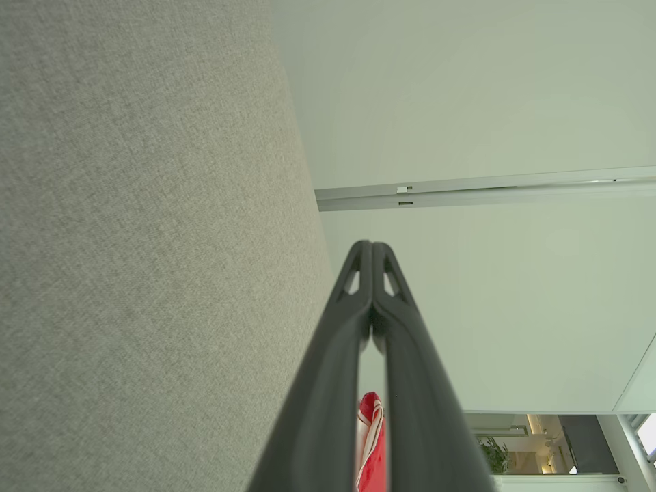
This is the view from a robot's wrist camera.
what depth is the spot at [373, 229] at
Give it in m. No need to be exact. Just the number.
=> 0.80
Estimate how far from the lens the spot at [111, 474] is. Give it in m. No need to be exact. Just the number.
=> 0.15
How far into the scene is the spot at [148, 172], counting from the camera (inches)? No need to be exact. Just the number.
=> 7
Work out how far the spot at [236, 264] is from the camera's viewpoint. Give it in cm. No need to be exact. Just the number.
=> 24
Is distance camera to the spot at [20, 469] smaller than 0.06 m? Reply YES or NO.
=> NO
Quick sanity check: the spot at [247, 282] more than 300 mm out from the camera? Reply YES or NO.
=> NO
